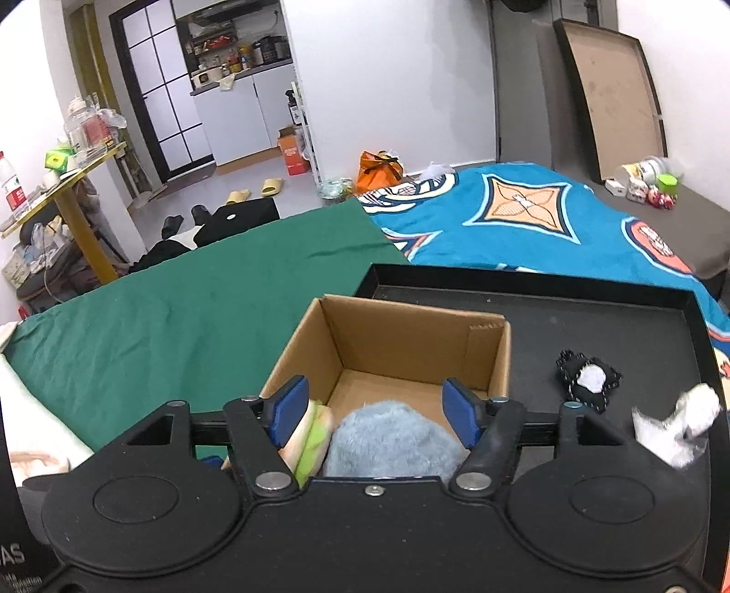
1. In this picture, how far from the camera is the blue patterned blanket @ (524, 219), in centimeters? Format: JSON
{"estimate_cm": 48.6}
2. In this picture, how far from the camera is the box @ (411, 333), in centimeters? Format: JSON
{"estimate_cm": 26.2}
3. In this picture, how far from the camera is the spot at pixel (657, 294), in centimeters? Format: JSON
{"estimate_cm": 28.8}
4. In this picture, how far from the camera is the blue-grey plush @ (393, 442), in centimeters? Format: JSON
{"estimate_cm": 19.2}
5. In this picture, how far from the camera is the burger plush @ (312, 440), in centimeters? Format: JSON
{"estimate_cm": 19.6}
